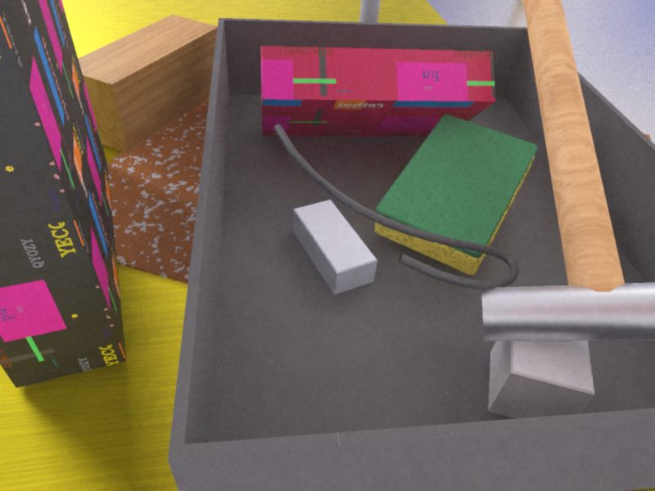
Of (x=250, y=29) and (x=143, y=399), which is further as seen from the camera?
(x=250, y=29)

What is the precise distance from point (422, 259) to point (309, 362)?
4.54 inches

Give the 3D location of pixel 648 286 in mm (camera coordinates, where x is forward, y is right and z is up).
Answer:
(233, 149, -19)

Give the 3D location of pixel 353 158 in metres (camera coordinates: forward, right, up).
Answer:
(0.432, 0.022, 0.075)

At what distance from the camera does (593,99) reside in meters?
0.40

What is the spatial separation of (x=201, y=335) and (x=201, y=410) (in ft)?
0.11

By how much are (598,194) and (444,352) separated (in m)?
0.12

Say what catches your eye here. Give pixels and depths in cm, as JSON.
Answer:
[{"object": "box", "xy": [371, 89], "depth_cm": 36.5}]

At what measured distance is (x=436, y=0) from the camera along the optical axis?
3.07 metres

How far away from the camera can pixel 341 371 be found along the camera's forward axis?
278 mm

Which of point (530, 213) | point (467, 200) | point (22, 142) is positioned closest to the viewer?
point (22, 142)

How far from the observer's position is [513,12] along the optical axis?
9.856 ft

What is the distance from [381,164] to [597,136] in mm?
169

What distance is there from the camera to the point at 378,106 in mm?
380

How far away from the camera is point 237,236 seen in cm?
35.2

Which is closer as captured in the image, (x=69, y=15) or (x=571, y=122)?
(x=571, y=122)

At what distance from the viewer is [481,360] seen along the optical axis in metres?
0.29

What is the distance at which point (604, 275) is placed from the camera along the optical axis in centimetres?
24.0
